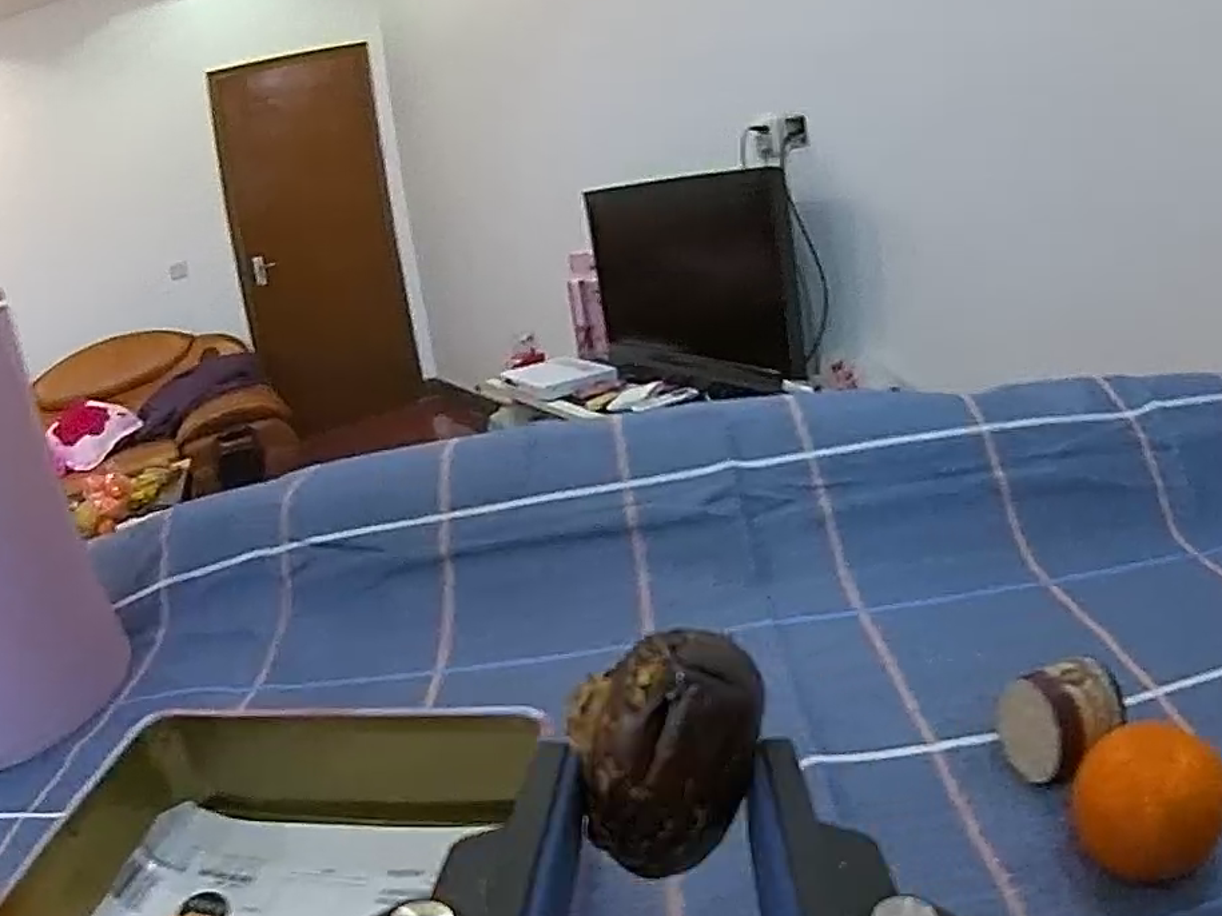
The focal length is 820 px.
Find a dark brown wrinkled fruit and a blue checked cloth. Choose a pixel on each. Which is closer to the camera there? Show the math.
Dark brown wrinkled fruit: pixel (668, 728), depth ≈ 10.8 cm
Blue checked cloth: pixel (898, 553), depth ≈ 36.2 cm
Depths: 10.8 < 36.2
Closer to the camera: dark brown wrinkled fruit
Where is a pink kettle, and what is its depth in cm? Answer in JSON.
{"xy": [0, 632], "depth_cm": 28.5}
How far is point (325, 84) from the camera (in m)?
3.487
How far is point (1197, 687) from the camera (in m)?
0.250
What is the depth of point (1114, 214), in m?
1.020
